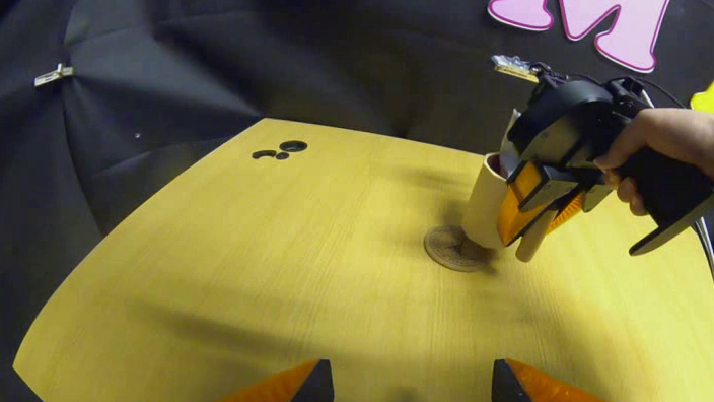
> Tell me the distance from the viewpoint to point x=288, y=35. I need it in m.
0.52 metres
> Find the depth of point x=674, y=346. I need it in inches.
9 inches
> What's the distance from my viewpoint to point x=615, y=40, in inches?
15 inches
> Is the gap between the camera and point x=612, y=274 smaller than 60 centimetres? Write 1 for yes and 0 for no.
1
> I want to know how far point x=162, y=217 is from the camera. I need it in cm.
40 centimetres
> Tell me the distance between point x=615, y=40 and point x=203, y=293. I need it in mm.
764 millimetres
